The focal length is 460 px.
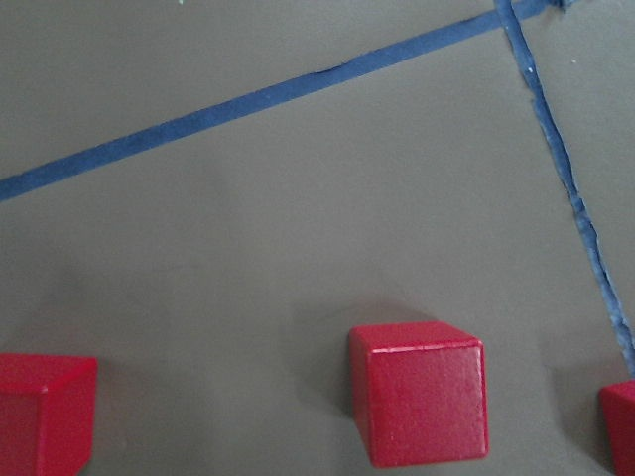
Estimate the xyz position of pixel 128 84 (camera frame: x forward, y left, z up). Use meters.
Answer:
(0.231, 0.095, 0.078)

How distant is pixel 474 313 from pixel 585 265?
0.067m

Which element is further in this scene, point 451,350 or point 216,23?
point 216,23

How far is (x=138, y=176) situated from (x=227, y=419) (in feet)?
0.427

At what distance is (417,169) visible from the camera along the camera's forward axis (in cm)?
24.1

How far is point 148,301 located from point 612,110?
26.5cm

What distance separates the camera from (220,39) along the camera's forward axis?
0.771 ft

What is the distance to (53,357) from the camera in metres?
0.222

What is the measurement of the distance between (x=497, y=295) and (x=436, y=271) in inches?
1.39

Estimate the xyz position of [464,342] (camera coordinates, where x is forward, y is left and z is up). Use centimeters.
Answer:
(19.1, -6.1, -4.2)

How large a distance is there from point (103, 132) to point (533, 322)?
0.793ft

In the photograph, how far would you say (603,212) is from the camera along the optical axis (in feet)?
0.815

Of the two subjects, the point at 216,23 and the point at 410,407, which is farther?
the point at 216,23

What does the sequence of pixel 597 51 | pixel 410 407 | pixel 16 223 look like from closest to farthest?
pixel 410 407 → pixel 16 223 → pixel 597 51

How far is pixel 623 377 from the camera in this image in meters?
0.247

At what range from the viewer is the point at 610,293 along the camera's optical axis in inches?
9.76

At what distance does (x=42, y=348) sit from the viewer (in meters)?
0.226

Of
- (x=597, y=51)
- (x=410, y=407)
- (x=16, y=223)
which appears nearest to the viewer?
(x=410, y=407)

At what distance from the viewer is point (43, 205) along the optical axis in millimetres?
227

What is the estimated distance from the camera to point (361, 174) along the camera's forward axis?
23.9 cm

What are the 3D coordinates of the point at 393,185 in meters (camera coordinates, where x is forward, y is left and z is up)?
(0.240, -0.039, 0.029)

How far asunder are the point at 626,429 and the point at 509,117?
0.170 m
